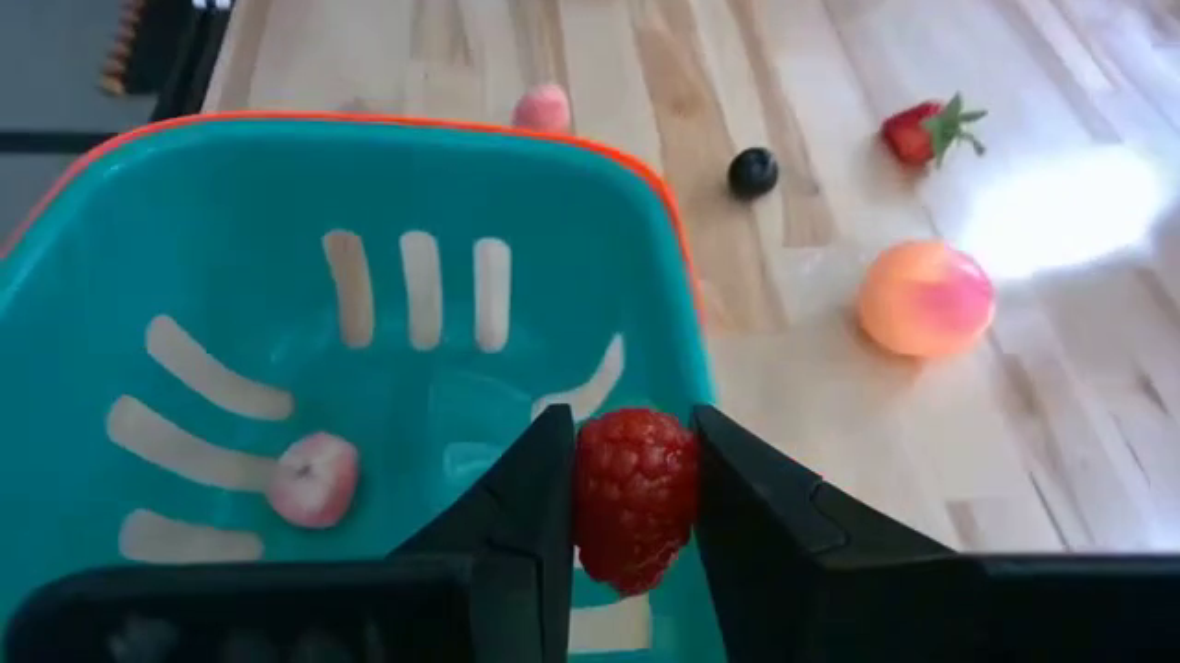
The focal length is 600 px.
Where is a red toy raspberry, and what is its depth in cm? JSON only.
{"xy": [637, 448], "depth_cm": 9.0}
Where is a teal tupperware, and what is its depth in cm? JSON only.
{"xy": [187, 360], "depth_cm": 18.9}
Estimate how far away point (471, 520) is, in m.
0.066
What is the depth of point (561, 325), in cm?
22.6
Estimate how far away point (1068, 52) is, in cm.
41.3
